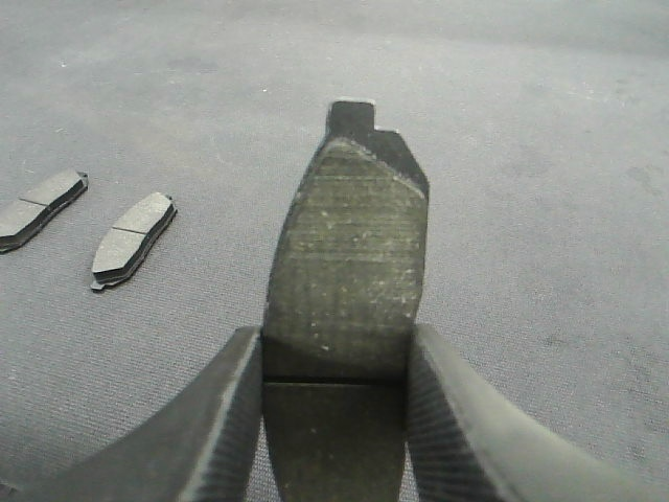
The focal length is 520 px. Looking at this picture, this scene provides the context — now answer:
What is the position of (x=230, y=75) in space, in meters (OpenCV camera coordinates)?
(-0.132, -0.205, 0.668)

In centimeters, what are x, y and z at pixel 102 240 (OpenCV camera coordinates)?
(-19.6, 0.4, 44.2)

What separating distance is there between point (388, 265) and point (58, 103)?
62.5 centimetres

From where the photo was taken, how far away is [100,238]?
1.456 ft

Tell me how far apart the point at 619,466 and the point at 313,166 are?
0.299 m

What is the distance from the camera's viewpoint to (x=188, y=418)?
79mm

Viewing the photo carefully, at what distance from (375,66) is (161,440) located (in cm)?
67.6

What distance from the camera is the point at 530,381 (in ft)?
1.123

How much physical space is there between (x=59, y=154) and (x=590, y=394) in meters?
0.524

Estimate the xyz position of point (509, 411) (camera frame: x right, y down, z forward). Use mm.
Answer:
(28, 28, 83)

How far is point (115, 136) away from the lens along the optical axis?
56.0cm

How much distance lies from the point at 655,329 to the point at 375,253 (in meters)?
0.349

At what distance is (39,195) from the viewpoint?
46.7 cm

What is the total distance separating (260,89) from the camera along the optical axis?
64.1 centimetres

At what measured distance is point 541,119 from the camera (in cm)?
59.0

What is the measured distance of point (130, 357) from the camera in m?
0.358

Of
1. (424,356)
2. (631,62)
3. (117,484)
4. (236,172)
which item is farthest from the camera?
(631,62)

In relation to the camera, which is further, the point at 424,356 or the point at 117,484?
the point at 424,356

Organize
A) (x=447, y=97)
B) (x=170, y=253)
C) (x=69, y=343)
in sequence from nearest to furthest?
(x=69, y=343) < (x=170, y=253) < (x=447, y=97)

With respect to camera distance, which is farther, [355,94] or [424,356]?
[355,94]

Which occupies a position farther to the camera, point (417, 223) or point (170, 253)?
point (170, 253)

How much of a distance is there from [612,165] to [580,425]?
0.993ft

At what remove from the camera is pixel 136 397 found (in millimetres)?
336
